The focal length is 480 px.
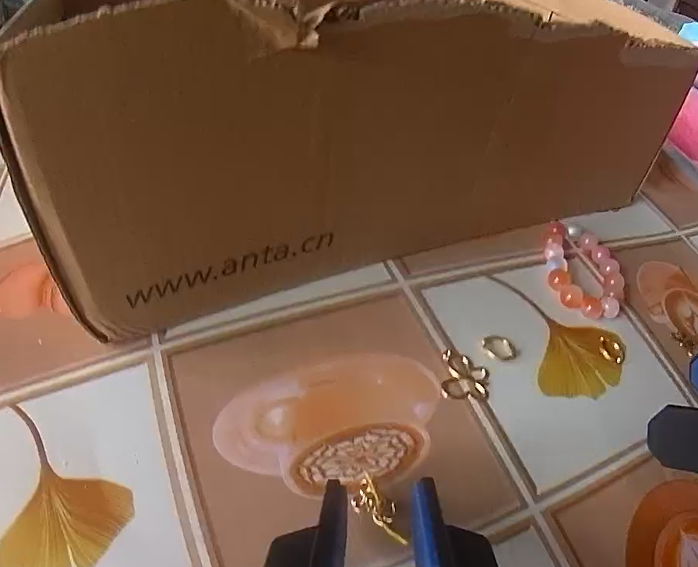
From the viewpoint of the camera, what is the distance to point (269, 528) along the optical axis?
119 millimetres

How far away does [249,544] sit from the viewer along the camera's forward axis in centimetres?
11.5

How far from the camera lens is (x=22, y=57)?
82mm

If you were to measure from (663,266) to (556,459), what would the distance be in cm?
14.9

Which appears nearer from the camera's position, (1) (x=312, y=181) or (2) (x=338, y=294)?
(1) (x=312, y=181)

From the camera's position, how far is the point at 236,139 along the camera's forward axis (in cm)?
12.8

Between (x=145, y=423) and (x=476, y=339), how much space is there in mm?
120

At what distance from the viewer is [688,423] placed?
101mm

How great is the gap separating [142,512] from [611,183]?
0.261 metres

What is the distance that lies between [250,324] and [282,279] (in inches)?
0.81

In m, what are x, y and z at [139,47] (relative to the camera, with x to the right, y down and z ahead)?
(-0.049, -0.058, 0.096)

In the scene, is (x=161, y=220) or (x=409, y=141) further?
(x=409, y=141)

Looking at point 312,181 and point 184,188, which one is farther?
point 312,181

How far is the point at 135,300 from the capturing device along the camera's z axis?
0.489 feet

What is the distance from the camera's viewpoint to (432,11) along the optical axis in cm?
12.1

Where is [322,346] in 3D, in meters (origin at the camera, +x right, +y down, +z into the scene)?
(-0.009, 0.022, 0.165)

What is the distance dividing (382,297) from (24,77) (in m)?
0.143

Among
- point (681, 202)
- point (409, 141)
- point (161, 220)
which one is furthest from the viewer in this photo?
point (681, 202)

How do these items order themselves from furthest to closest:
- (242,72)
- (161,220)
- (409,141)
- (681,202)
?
(681,202), (409,141), (161,220), (242,72)

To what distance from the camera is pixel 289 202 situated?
0.153 metres

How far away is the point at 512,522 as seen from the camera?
12.3cm

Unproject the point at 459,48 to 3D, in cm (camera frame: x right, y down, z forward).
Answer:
(3.2, -7.5, 13.4)

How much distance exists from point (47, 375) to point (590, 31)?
235 mm
